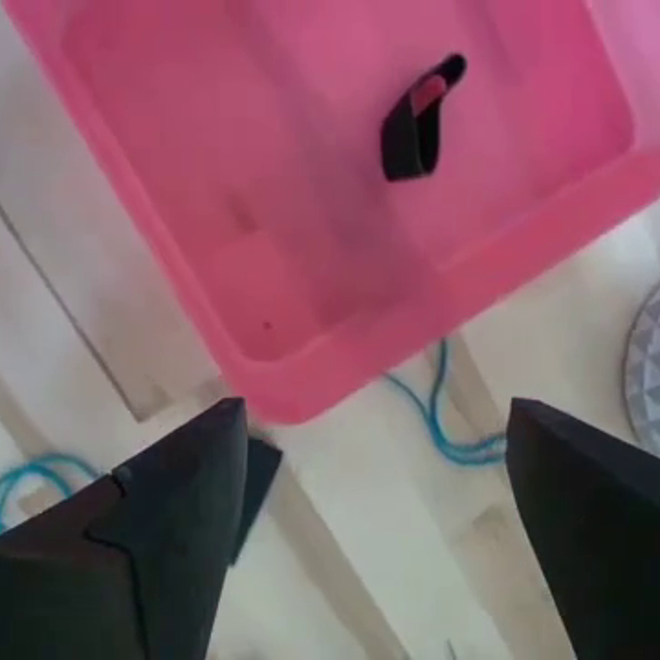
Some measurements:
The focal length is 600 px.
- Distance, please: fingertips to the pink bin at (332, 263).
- 16.8 cm
